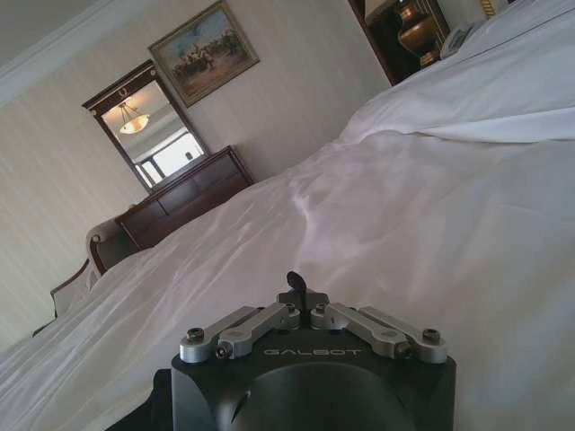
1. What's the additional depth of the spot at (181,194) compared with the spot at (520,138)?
2.54m
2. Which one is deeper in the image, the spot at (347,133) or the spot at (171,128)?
the spot at (171,128)
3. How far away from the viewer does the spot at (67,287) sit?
3.32m
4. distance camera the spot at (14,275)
3.40m
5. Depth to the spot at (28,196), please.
3.26m
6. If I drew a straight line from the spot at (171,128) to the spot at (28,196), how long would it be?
1.49m
